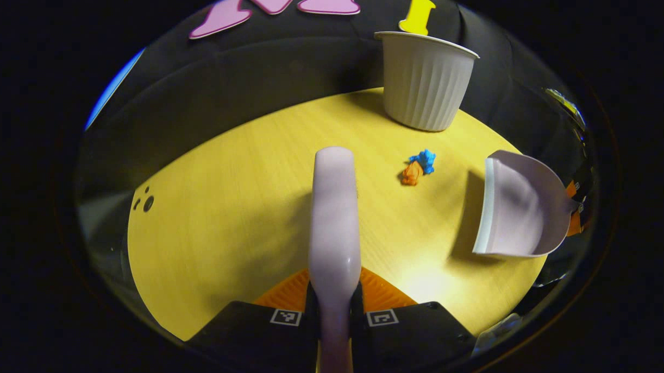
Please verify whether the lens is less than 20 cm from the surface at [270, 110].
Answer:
no
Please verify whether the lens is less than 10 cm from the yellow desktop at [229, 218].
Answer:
no
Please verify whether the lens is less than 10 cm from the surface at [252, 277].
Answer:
no
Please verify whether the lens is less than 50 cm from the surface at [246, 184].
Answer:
yes
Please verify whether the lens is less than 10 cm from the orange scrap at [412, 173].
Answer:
no
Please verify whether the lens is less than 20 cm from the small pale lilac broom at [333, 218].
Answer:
yes
